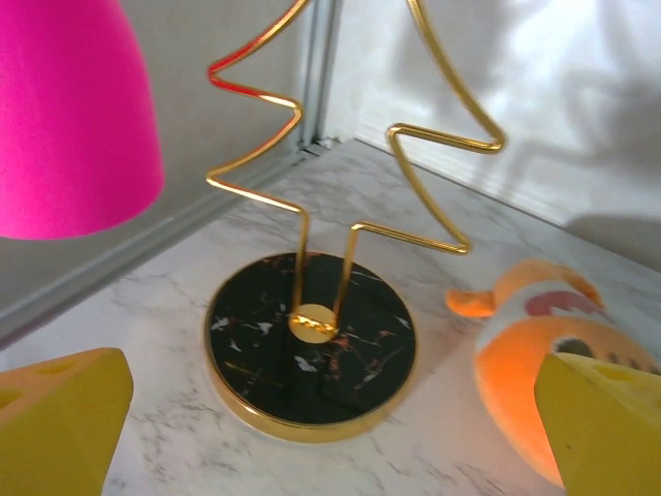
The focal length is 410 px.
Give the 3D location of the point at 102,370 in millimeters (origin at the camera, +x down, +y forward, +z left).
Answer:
(26, 86, 48)

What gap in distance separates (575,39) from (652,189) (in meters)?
0.170

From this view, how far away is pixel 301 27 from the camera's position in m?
0.500

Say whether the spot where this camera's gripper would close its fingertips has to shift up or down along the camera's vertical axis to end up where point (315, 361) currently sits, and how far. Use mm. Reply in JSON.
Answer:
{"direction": "down", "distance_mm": 47}

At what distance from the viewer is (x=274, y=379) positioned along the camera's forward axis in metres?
0.255

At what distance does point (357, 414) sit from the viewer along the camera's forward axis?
245 millimetres

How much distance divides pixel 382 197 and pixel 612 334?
0.279 meters

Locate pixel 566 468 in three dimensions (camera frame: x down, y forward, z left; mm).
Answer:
(47, 85, -50)

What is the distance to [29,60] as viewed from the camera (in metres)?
0.120

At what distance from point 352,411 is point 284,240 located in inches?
7.23

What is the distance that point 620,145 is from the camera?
1.325 ft

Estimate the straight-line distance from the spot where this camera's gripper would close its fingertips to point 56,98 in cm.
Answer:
12.3

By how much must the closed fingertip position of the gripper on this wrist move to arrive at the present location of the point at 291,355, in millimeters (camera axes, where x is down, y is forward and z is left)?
(43, 174, 26)

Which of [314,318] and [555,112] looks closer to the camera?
[314,318]

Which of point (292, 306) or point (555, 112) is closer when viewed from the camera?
point (292, 306)

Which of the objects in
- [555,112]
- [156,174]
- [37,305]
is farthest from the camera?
[555,112]

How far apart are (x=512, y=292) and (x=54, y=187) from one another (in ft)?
0.893

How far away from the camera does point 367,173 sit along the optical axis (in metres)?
0.502

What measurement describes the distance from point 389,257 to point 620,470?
0.321m

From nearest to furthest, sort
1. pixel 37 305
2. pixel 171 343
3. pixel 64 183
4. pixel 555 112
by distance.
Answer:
1. pixel 64 183
2. pixel 171 343
3. pixel 37 305
4. pixel 555 112

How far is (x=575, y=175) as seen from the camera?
1.446 ft

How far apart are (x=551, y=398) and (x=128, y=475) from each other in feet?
0.743

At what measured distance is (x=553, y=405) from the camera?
0.293ft

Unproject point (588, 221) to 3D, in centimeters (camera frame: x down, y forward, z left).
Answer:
(-2.8, 45.8, -29.6)

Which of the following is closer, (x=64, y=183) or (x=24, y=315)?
(x=64, y=183)

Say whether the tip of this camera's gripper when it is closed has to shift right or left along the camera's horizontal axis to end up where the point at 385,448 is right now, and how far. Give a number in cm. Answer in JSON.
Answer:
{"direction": "right", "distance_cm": 3.4}

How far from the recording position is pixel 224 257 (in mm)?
357
